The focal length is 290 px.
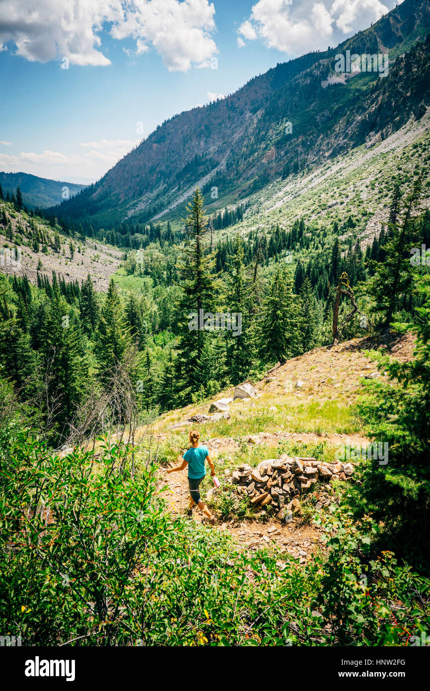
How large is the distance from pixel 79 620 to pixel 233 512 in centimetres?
450

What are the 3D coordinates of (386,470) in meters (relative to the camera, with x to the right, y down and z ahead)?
(2.92, 2.13, 4.90)

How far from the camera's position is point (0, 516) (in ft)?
9.20

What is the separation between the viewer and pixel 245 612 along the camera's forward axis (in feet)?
10.7

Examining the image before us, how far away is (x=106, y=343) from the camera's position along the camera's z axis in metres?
29.9

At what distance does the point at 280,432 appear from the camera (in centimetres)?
1073

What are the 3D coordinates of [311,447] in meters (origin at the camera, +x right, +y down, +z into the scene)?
(3.06, 3.22, 9.10)

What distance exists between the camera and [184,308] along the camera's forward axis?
68.9 ft

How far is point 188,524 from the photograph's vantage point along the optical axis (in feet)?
13.4

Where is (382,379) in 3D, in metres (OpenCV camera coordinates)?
(8.27, 1.66, 14.23)

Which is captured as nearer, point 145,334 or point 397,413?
point 397,413

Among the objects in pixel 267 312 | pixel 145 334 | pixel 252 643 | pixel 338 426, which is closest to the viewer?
pixel 252 643

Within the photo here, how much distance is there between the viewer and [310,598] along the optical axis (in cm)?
349

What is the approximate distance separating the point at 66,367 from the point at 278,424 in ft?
75.2

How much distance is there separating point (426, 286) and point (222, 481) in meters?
6.50

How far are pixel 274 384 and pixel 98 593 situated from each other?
17323 millimetres

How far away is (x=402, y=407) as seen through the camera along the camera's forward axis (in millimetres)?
5492

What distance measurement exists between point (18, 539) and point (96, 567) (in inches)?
33.1

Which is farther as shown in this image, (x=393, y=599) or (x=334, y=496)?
(x=334, y=496)

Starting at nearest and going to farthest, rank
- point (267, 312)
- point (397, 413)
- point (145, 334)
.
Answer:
point (397, 413) → point (267, 312) → point (145, 334)

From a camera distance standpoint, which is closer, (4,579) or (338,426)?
(4,579)

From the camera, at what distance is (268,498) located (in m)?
7.06

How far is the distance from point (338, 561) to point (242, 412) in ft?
33.9
